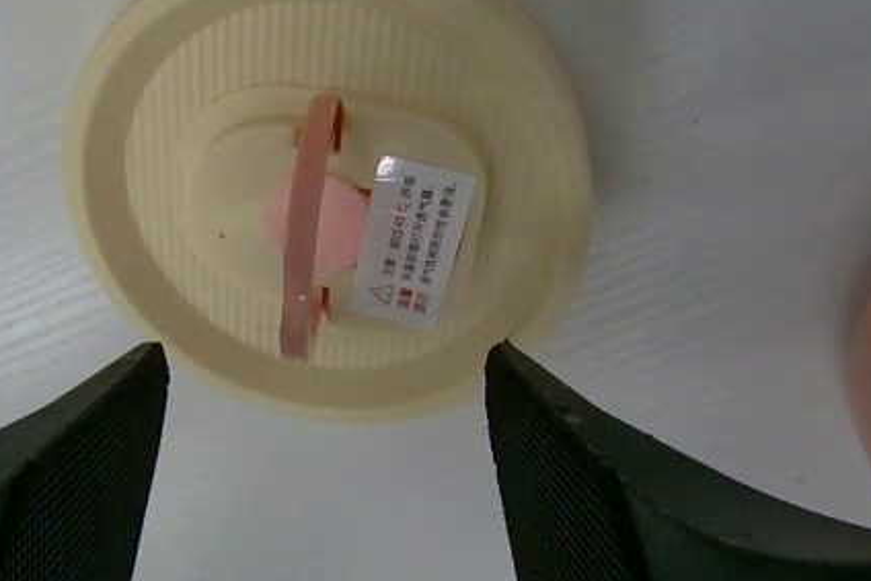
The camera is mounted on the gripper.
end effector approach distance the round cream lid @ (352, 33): 2.0 in.
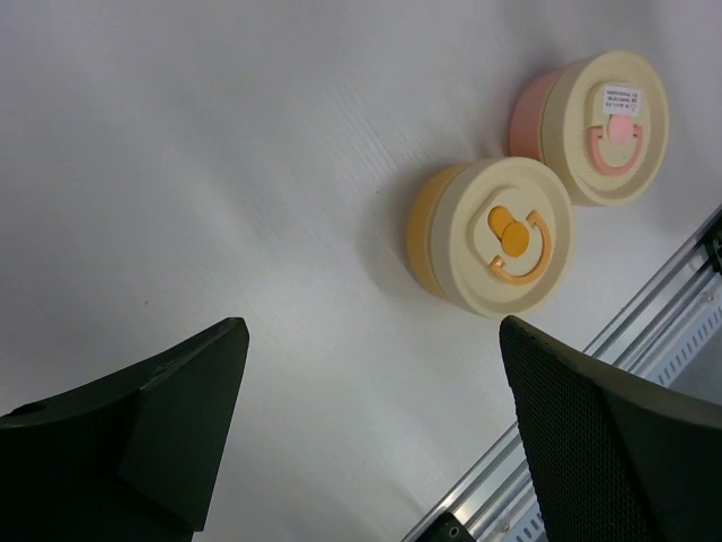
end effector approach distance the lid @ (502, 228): 5.4 in.
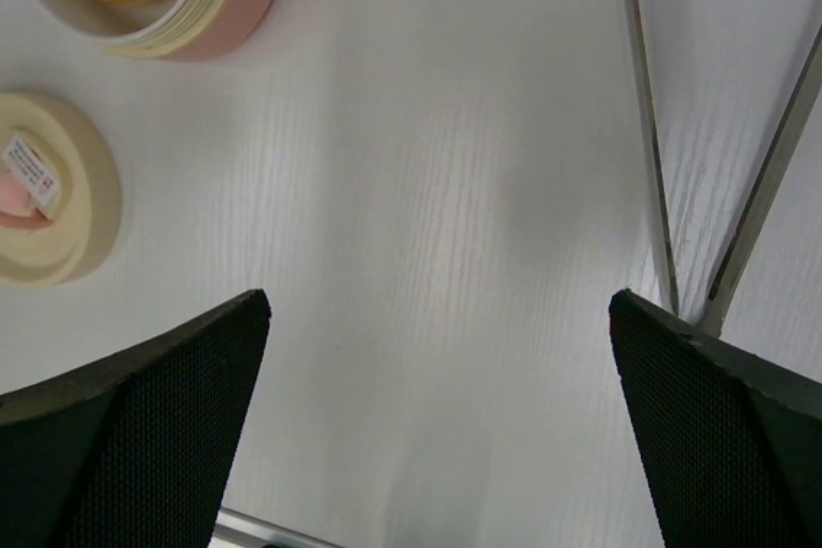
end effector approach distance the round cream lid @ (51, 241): 4.9 in.
